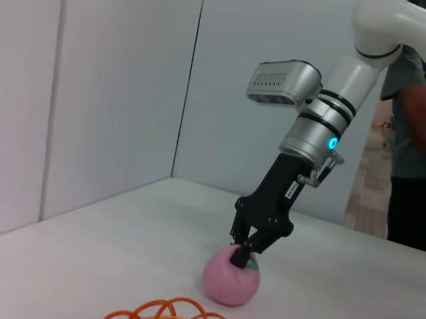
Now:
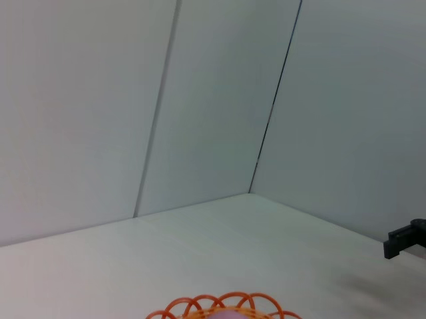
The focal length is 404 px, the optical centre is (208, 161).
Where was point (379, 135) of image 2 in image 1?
[293, 110]
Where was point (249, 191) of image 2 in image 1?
[171, 175]
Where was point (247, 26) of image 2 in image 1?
out of view
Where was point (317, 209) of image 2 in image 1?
[239, 187]
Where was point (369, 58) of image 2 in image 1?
[279, 32]
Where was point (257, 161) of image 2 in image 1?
[177, 143]
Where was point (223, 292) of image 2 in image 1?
[144, 296]
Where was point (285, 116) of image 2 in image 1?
[201, 95]
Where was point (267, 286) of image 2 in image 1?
[191, 280]
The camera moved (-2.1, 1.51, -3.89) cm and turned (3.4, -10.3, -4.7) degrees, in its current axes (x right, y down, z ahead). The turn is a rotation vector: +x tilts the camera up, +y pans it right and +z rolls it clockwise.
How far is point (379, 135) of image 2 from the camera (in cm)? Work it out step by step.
In image 1: (293, 110)
Lens distortion: small
Without the rotation = (293, 110) rotated by (-3.4, 10.3, 4.7) degrees = (375, 143)
Disparity in y = 143 - 135 = 8 px, too small to triangulate
Depth by eye ~ 76.9 cm
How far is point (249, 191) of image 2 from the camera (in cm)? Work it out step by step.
In image 1: (171, 175)
Lens distortion: small
Without the rotation = (171, 175) rotated by (-3.4, 10.3, 4.7) degrees = (242, 199)
Disparity in y = 199 - 191 = 8 px, too small to triangulate
Depth by eye ~ 91.9 cm
